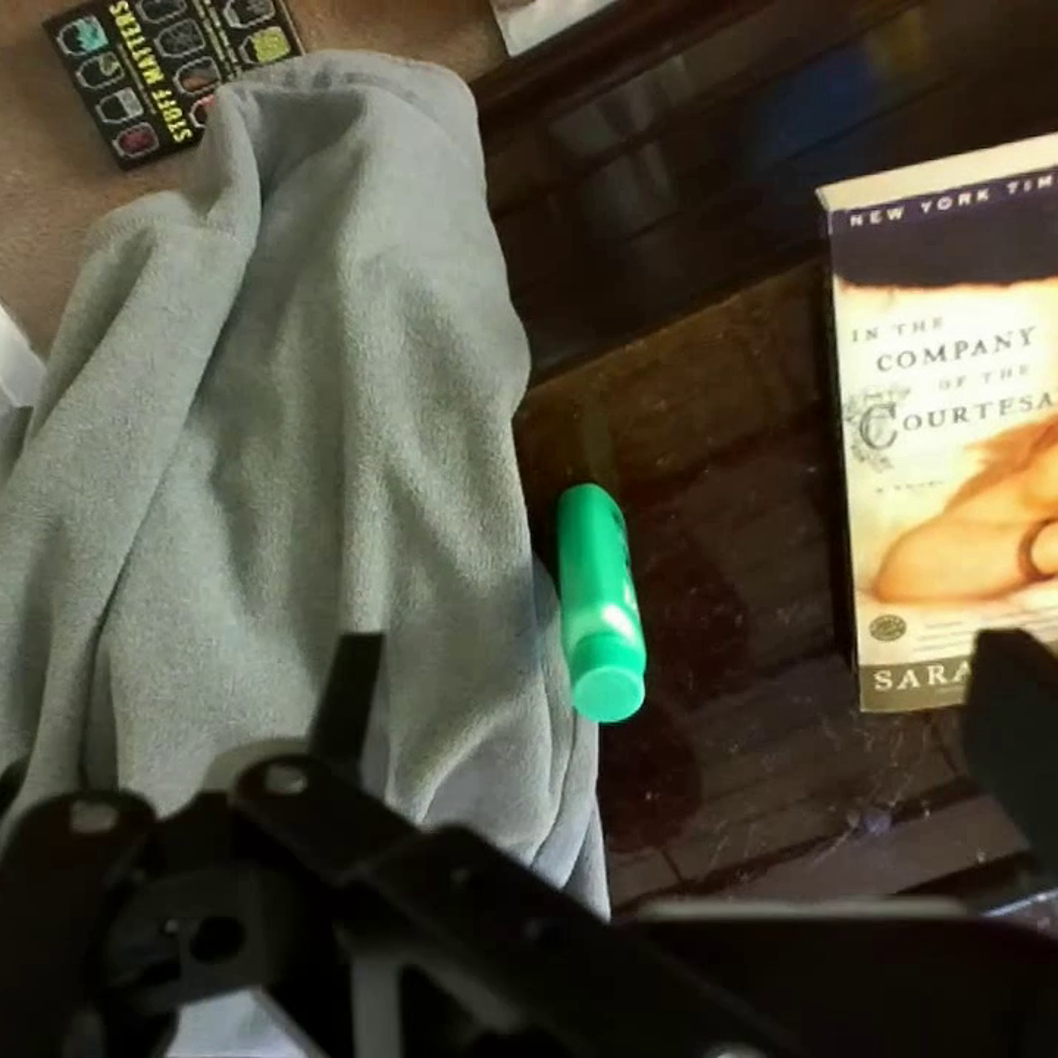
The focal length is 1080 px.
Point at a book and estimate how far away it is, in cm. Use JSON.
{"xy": [1046, 425], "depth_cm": 34.9}
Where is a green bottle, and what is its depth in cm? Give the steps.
Location: (598, 587)
Endpoints: (560, 609), (637, 598)
Span in pixels = √((637 - 560)² + (609 - 598)²) = 78 px
Real span ≈ 2.5 cm
Distance = focal length · real span / span in pixels = 1080 · 2.5 / 78 = 34.6 cm
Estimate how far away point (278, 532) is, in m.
0.377
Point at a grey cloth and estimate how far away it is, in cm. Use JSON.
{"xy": [328, 441], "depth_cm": 37.7}
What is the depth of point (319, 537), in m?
0.378
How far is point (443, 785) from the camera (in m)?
0.428
